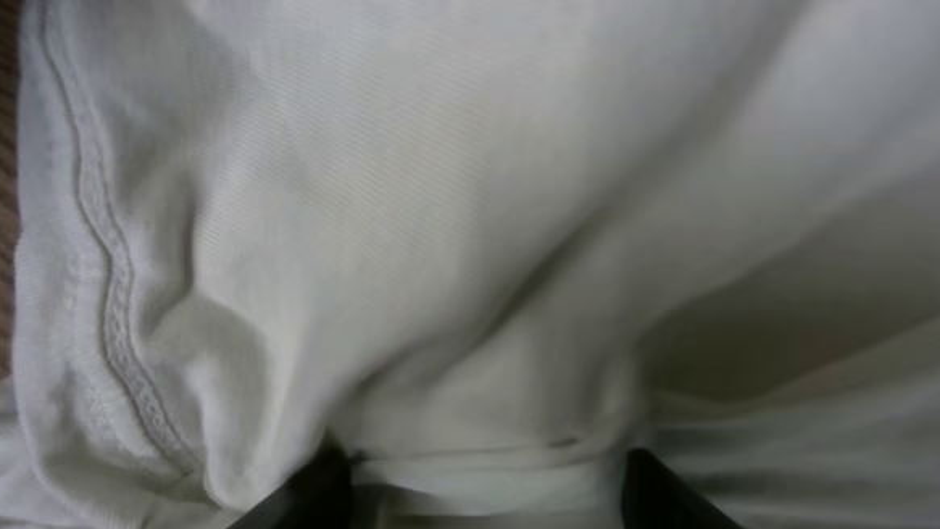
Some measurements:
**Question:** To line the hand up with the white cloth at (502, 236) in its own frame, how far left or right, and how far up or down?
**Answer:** Go 3 millimeters right and 43 millimeters up.

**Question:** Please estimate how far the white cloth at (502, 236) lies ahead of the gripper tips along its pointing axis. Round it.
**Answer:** 1 centimeter.

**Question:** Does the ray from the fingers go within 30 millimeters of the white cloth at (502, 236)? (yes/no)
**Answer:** No.

